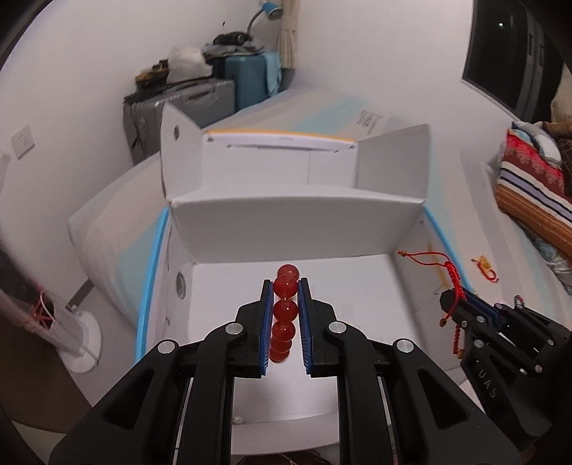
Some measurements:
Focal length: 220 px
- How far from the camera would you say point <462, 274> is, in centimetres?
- 19.4 centimetres
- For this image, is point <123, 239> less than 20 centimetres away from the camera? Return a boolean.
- False
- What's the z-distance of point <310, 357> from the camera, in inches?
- 2.6 inches
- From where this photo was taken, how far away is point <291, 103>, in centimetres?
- 89.4 centimetres
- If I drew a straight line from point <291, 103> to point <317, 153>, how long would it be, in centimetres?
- 62.8 centimetres
